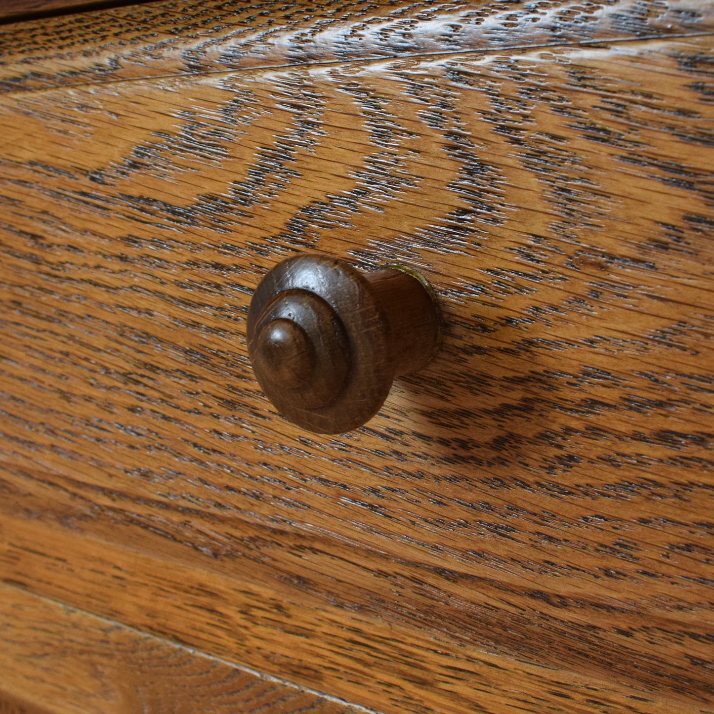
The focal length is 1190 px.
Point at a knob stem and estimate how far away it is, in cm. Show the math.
Position in the image: (406, 316)
Edge pixels: (393, 268), (420, 367)
Size in the image = sqrt((420 - 393)^2 + (367 - 268)^2) = 103 px
Physical size ≈ 1.8 cm
Depth = focal length * physical size / size in the image = 1190 * 1.8 / 103 = 20.8 cm
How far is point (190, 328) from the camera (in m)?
0.248
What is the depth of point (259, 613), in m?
0.268
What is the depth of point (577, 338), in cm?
20.2
